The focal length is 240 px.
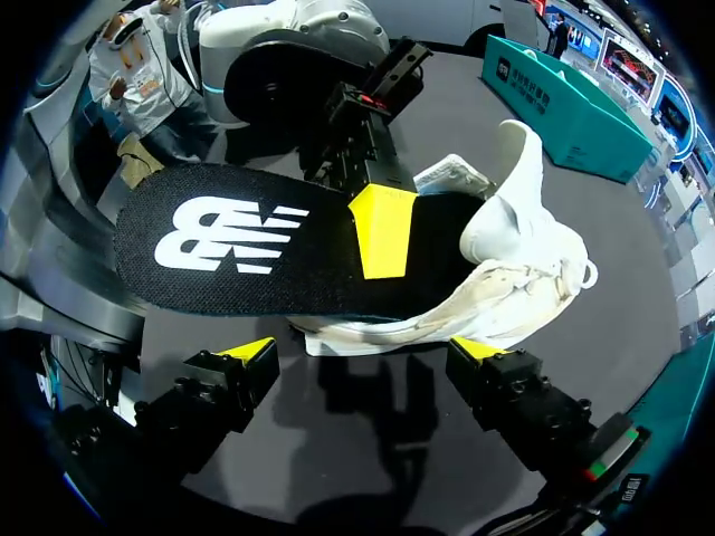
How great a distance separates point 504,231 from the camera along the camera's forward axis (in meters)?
0.085

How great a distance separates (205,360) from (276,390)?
141 mm

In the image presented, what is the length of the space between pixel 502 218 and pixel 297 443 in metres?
0.222

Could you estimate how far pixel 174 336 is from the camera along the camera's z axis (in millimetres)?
200

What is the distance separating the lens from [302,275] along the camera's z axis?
0.085 m

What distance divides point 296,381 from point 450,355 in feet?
0.456

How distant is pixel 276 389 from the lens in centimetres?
17.7

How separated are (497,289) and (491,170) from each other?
0.238 meters

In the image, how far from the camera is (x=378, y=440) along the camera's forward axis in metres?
0.152

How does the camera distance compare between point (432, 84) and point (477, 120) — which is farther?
point (432, 84)

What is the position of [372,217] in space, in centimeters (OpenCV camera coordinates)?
(0.4, -1.7, 9.6)

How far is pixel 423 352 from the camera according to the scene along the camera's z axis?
0.184m

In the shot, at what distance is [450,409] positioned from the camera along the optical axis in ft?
0.519

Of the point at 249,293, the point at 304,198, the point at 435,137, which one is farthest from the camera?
the point at 435,137

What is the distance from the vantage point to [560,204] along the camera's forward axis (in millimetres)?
239

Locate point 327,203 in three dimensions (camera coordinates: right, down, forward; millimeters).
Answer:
(-15, -23, 100)

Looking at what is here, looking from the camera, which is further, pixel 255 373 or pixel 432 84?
pixel 432 84
